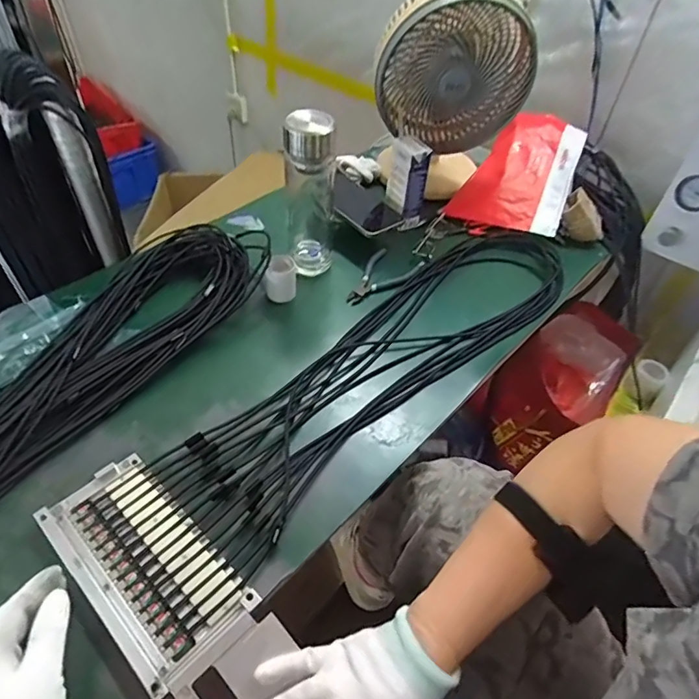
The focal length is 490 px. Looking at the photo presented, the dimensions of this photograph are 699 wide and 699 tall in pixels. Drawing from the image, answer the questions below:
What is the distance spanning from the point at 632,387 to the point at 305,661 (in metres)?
0.712

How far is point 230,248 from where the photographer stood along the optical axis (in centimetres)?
66.3

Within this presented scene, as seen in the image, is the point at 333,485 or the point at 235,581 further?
the point at 333,485

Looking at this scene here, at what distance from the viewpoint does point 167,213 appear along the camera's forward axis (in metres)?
1.771

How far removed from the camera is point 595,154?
0.869 metres

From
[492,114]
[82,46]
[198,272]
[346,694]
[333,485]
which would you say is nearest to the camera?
[346,694]

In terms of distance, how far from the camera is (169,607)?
39.8 cm

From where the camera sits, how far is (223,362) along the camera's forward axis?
1.959 ft

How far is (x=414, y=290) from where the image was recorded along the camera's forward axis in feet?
2.277

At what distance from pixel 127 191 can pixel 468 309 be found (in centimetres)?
168.9

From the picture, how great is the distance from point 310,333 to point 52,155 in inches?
14.88

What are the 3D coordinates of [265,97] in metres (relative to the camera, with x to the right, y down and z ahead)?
(-0.273, -0.822, 1.602)

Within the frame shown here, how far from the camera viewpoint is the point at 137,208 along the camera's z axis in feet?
6.614

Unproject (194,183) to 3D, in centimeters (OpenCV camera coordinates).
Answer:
(-56.5, -60.3, 177.9)

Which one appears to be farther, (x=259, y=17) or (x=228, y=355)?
(x=259, y=17)

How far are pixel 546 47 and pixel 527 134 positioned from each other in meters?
0.441

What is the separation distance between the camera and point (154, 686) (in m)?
0.351

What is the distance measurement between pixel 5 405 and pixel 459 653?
19.71 inches

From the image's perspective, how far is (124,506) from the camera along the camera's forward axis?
0.453m

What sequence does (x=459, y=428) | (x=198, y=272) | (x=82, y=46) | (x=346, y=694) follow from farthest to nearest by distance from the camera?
(x=82, y=46)
(x=459, y=428)
(x=198, y=272)
(x=346, y=694)

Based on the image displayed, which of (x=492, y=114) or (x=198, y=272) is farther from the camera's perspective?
(x=492, y=114)

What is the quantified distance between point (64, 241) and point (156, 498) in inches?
15.78

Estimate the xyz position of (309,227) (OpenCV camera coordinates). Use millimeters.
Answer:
(-59, -182, 732)
